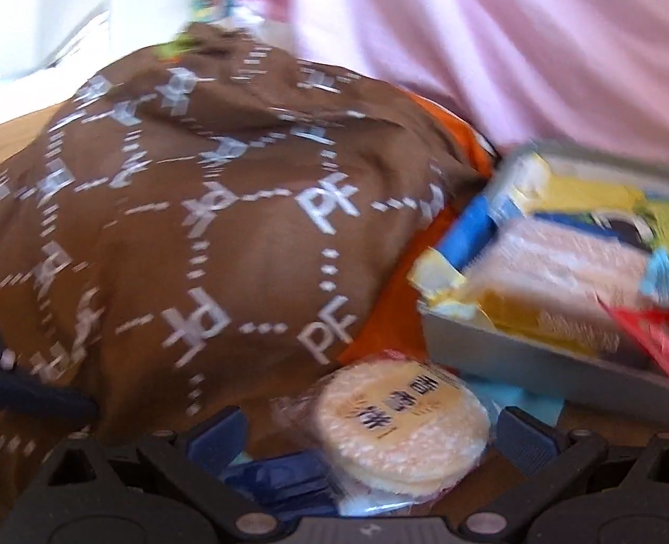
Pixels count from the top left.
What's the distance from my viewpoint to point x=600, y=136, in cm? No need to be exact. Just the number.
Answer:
28
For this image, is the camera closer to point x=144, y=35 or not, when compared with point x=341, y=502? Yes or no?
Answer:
No
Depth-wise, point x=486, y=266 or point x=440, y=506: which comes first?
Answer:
point x=440, y=506
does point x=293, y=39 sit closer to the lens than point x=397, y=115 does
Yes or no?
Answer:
No
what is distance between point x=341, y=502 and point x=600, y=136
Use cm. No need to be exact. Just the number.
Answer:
35
